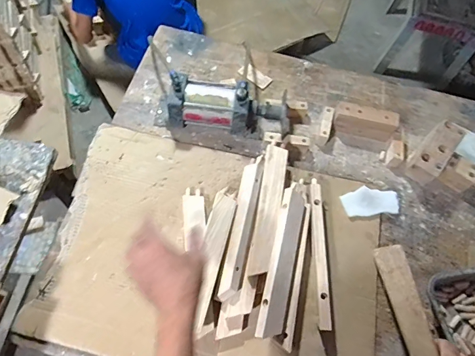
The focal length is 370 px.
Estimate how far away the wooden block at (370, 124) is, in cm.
89.7
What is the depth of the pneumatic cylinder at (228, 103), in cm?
86.3
